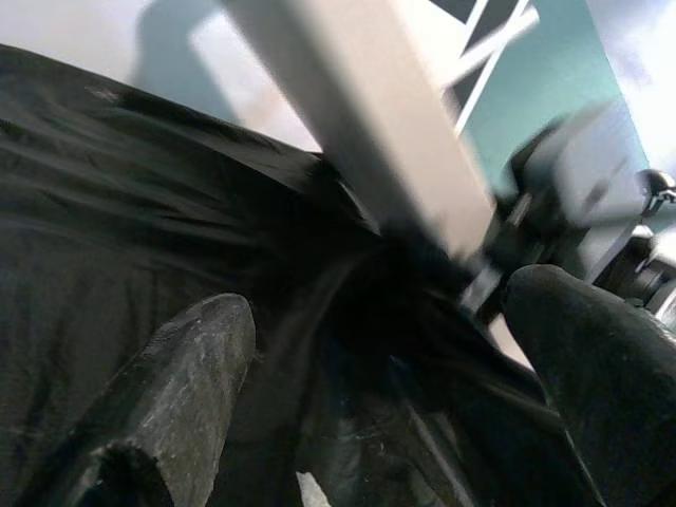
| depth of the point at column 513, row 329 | 10.3 centimetres |
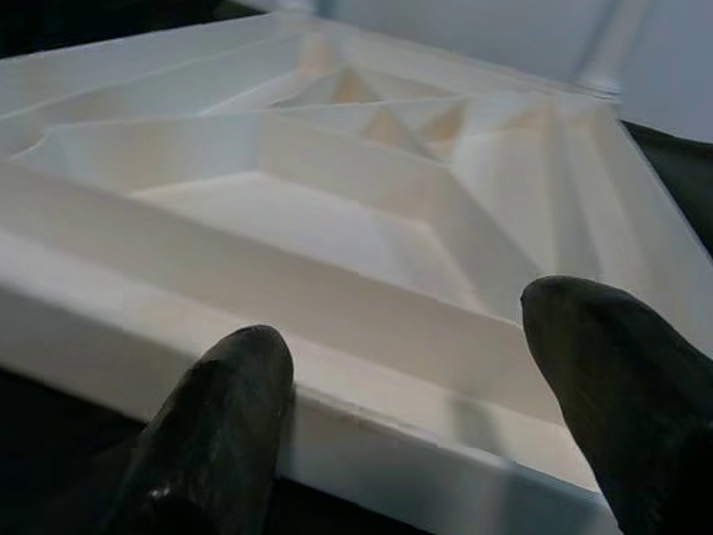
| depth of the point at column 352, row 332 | 13.0 centimetres |
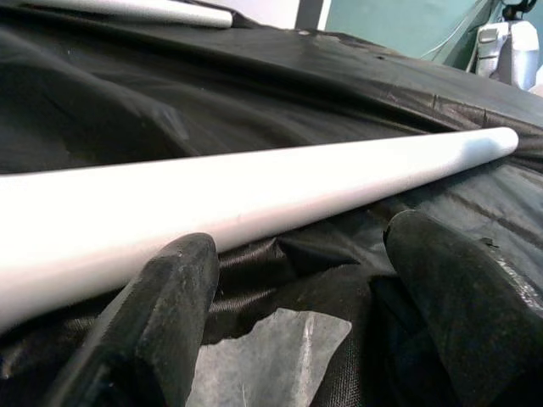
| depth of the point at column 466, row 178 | 24.6 centimetres |
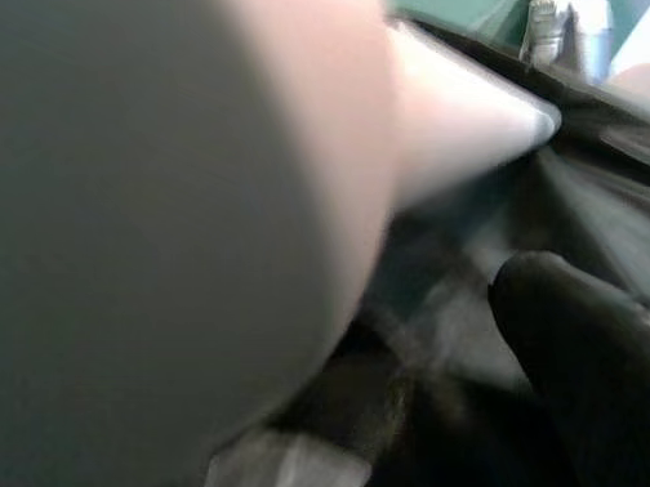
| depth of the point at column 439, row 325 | 10.7 centimetres |
